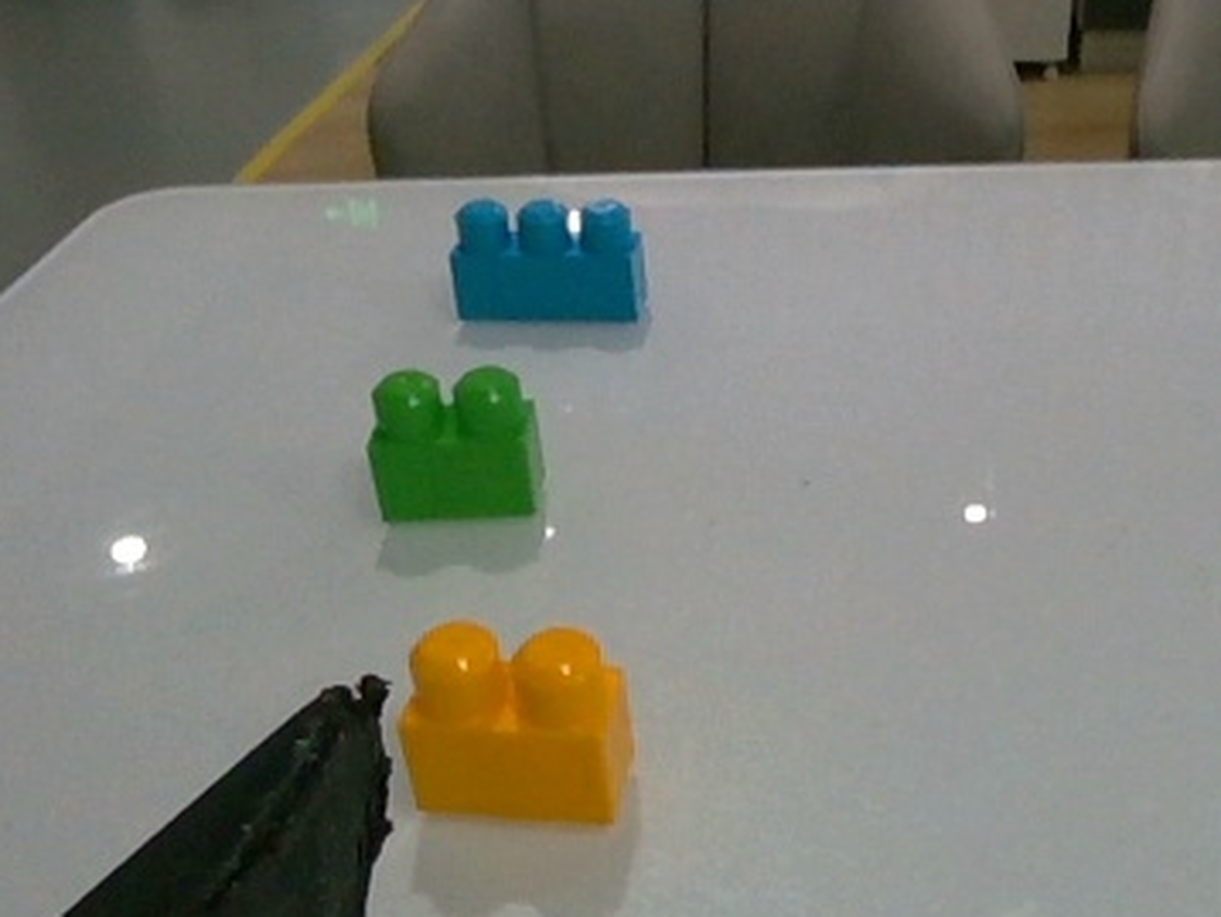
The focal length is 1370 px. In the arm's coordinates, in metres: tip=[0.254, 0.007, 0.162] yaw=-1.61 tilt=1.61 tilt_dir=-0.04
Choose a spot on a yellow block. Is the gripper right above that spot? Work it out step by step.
Yellow block: at (513, 720)
Spot straight below the gripper: below the image
Offset right in the image: about -0.081 m
Offset up in the image: about 0.226 m
Image right, in the arm's axes = (cos(yaw), sin(yaw)) = (cos(-1.61), sin(-1.61)) = (-0.039, -0.999)
Image up, in the arm's axes = (-sin(yaw), cos(yaw)) = (0.999, -0.039)
Move = offset right * image right + offset up * image up = -0.081 * (-0.039, -0.999) + 0.226 * (0.999, -0.039) = (0.229, 0.072) m
Goal = tip + move = (0.254, 0.007) + (0.229, 0.072) = (0.483, 0.079) m
Length of the move = sqrt(0.229^2 + 0.072^2) = 0.240 m
Lined up (within 0.02 m)? 0.240 >= 0.02, so no
